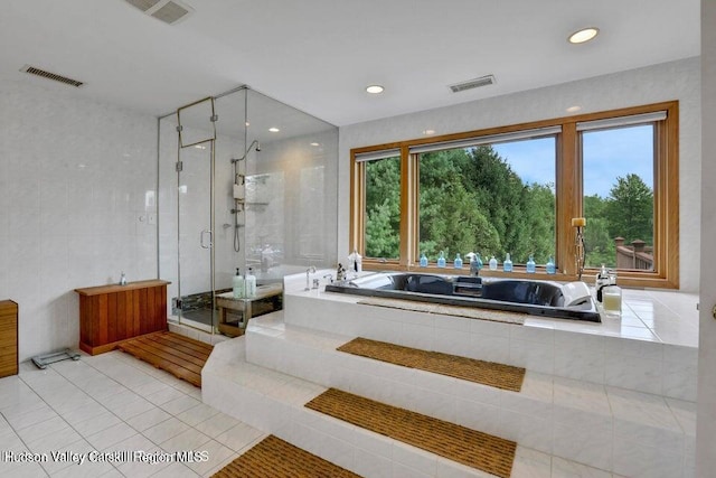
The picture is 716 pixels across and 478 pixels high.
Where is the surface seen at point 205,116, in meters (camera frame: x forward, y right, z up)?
(3.43, -1.55, 1.23)

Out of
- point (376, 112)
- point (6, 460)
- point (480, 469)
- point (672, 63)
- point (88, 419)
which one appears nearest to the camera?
point (480, 469)

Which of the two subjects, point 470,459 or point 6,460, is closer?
point 470,459

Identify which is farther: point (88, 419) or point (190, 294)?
point (190, 294)

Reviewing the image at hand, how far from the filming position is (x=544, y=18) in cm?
206

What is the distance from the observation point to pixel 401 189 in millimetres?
3877

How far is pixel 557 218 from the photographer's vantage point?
10.3ft

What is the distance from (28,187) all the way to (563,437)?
4.27 metres

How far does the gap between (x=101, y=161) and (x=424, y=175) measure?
11.1 feet

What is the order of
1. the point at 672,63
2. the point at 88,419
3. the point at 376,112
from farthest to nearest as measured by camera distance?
the point at 376,112 → the point at 672,63 → the point at 88,419

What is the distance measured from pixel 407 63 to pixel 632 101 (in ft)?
6.11

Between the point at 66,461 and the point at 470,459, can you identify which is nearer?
the point at 470,459

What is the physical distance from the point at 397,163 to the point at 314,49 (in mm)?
1793

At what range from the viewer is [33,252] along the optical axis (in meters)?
2.99

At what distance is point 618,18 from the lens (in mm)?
2057

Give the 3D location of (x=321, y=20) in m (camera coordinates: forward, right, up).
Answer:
(2.08, -0.22, 1.34)

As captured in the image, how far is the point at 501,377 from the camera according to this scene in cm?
177

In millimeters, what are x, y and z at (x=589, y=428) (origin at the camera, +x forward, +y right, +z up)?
(1461, 995, -814)

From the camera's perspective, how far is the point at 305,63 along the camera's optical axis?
2613 mm

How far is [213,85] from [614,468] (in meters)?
3.68

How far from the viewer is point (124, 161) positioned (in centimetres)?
362

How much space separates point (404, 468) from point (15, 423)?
2362 millimetres

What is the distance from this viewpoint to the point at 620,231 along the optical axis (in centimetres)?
298
